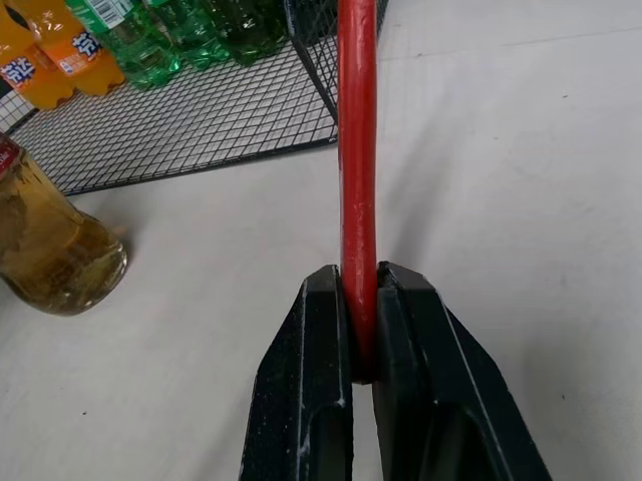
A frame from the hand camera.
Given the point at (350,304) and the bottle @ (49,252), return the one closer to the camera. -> The point at (350,304)
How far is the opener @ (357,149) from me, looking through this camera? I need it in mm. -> 80 mm
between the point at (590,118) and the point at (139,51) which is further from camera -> The point at (139,51)
